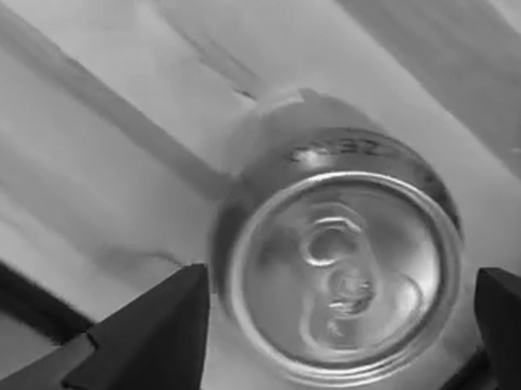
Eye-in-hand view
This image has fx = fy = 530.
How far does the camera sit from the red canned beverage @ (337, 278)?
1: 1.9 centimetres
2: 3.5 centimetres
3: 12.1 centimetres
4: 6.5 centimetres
3
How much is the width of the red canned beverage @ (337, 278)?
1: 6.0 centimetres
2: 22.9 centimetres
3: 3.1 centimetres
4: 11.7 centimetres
1
